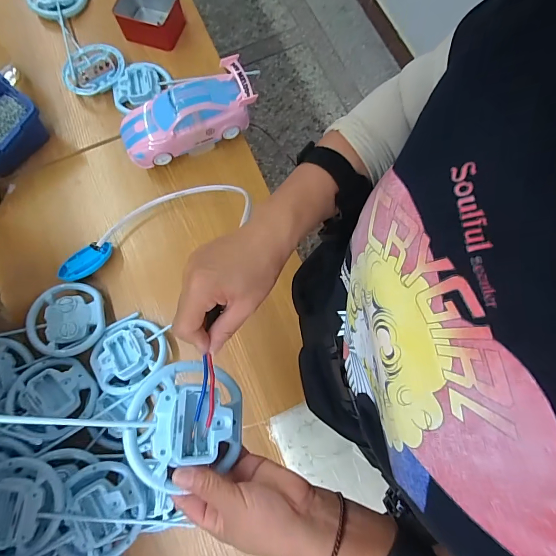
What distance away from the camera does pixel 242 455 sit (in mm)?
325

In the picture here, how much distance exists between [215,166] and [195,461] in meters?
0.434

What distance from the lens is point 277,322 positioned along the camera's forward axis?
52.1cm

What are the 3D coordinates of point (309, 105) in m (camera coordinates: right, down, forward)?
(0.124, -0.671, 1.379)

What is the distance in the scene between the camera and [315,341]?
1.188ft

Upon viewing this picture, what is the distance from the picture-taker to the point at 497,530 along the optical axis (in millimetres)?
148

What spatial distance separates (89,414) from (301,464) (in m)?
0.290

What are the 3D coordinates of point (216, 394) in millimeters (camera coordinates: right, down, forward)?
(-54, 102, 310)

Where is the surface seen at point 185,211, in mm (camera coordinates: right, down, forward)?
(-145, -104, 554)

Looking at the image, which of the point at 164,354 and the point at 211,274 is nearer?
the point at 211,274

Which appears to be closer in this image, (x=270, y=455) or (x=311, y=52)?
(x=270, y=455)

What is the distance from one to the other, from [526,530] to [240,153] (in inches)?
21.33

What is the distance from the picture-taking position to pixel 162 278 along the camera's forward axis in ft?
1.787

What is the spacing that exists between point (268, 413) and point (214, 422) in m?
0.207

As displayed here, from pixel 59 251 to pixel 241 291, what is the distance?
456 mm

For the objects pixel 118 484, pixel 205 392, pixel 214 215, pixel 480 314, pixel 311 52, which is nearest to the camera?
pixel 480 314

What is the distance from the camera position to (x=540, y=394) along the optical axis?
0.474 ft

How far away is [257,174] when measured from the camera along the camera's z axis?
1.818 ft

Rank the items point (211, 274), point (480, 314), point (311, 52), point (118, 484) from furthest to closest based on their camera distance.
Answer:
point (311, 52) > point (118, 484) > point (211, 274) > point (480, 314)

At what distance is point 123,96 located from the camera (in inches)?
22.26

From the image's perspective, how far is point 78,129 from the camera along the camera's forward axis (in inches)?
22.55

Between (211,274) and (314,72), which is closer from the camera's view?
(211,274)

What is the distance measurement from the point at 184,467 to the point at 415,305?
22.4 cm
